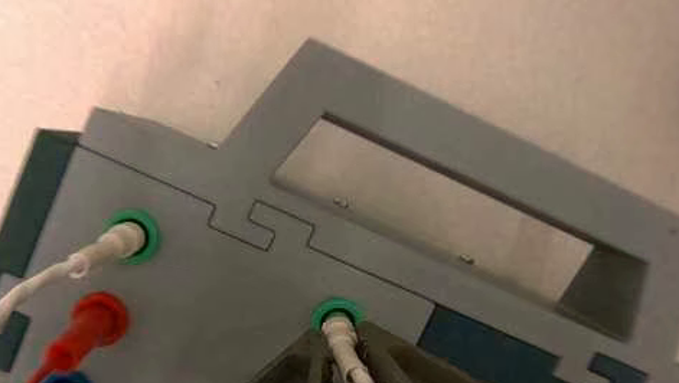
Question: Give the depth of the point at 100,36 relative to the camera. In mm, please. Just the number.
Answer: 226

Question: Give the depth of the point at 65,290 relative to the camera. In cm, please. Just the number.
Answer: 14.9

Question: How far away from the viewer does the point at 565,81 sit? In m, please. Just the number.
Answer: 0.248

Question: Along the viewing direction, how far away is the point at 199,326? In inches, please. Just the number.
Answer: 6.0

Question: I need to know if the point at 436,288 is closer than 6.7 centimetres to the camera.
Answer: no

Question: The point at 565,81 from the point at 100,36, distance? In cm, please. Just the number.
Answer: 17.5

